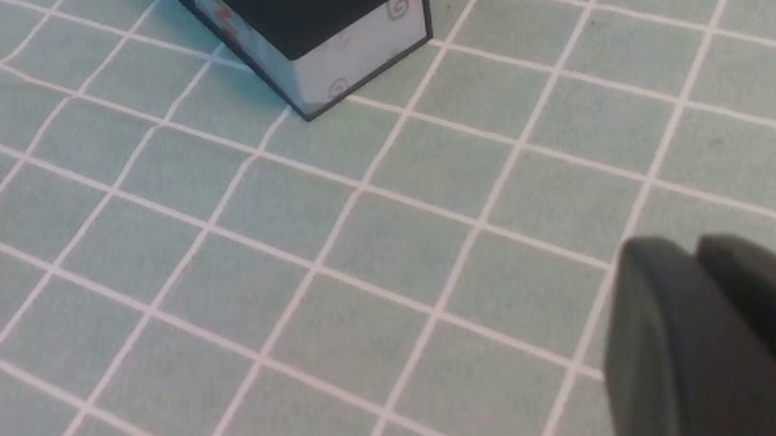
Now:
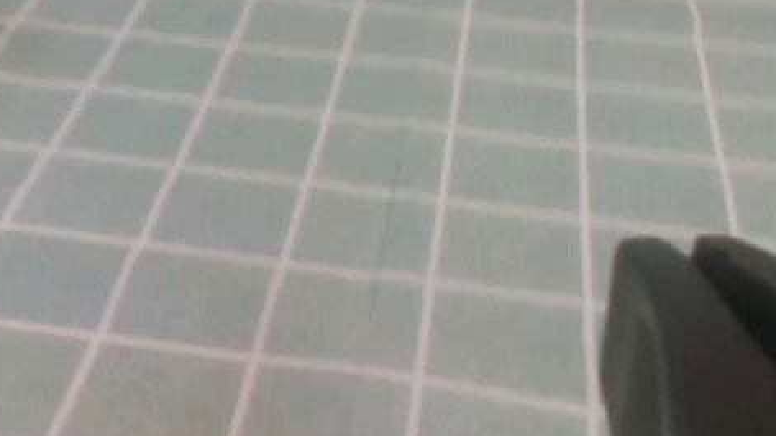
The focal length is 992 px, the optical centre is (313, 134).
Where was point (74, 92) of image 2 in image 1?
[543, 75]
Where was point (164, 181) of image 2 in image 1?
[638, 197]
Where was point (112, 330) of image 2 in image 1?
[587, 362]
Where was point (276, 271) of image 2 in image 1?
hidden
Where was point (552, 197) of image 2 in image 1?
out of view
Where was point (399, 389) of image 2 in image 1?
out of view
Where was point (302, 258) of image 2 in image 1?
out of view
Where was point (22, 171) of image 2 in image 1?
[495, 165]
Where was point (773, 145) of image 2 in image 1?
out of view
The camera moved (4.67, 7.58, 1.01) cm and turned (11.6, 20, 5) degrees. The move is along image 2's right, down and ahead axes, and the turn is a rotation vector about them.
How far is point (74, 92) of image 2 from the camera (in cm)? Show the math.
In image 1: (543, 75)
Lens distortion: small
Corrected for the turn = (543, 75) rotated by (-11.6, -20, -5) degrees = (195, 273)
Parallax in y = 273 - 92 = 181 px
Pixels from centre = 273 - 134 = 139 px
Depth = (focal length * move down - pixels from centre * move ahead) / parallax = (992 * 7.58 - 139 * 1.01) / 181 = (7519.36 - 140.39) / 181 = 7378.97 / 181 = 40.8 cm
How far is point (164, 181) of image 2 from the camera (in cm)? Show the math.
In image 1: (638, 197)
Lens distortion: small
Corrected for the turn = (638, 197) rotated by (-11.6, -20, -5) degrees = (297, 384)
Parallax in y = 384 - 181 = 203 px
Pixels from centre = 384 - 134 = 250 px
Depth = (focal length * move down - pixels from centre * move ahead) / parallax = (992 * 7.58 - 250 * 1.01) / 203 = (7519.36 - 252.5) / 203 = 7266.86 / 203 = 35.8 cm
